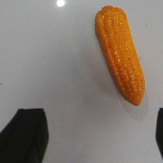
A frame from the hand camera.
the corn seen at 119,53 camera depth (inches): 12
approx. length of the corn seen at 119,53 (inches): 5
